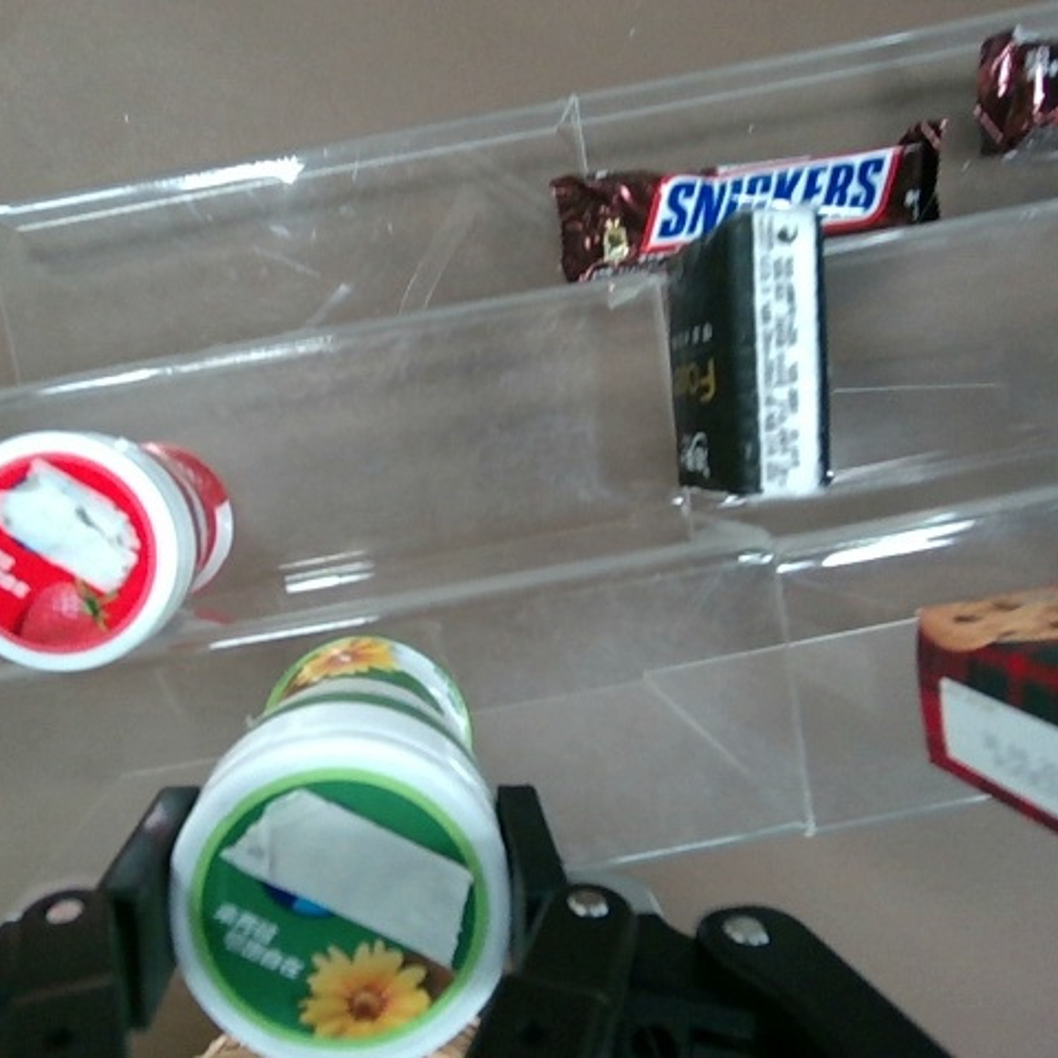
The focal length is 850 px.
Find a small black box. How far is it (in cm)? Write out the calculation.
Pixel: (750, 349)
Edges: (742, 211), (754, 495)
Size in pixels = √((754 − 742)² + (495 − 211)²) = 284 px
Actual size ≈ 7.3 cm
Distance from the camera = focal length × actual size / size in pixels = 850 × 7.3 / 284 = 21.8 cm
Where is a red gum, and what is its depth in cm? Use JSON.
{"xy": [80, 545], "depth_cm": 18.7}
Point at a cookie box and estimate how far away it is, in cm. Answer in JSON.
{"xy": [1017, 704], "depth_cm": 17.8}
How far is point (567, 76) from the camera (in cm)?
35.0
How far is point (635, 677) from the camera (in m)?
0.224
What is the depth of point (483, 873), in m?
0.129
